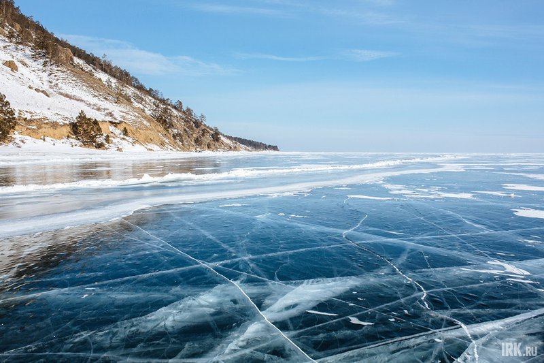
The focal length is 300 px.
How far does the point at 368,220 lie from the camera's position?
702 centimetres

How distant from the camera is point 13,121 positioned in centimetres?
3328

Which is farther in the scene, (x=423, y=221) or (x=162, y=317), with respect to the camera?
(x=423, y=221)

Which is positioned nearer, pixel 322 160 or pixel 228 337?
pixel 228 337

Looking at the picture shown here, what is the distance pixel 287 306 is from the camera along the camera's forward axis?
10.4 feet

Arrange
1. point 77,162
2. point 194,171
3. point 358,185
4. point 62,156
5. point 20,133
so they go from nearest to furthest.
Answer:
1. point 358,185
2. point 194,171
3. point 77,162
4. point 62,156
5. point 20,133

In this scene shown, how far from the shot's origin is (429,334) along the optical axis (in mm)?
2701

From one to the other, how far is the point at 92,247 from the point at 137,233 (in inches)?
37.0

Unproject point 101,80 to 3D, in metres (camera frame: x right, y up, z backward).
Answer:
(-42.26, 25.13, -75.56)

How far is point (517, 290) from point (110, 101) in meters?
70.7

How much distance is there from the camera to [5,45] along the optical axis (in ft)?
216

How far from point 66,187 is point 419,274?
37.8 feet

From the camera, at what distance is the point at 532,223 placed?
6820 millimetres

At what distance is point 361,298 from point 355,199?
267 inches

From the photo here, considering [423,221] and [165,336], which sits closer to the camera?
[165,336]

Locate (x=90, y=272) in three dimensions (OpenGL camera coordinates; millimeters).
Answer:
(-2314, -1159, -3875)

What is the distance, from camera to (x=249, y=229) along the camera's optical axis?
611cm

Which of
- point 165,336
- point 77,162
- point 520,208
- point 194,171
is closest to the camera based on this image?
point 165,336

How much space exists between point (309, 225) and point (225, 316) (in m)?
3.77

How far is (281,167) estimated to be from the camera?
929 inches

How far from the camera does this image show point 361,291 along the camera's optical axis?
3.51 metres

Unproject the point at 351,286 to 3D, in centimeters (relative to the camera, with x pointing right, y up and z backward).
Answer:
(95, -125, -363)

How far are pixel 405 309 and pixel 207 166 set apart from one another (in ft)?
72.7
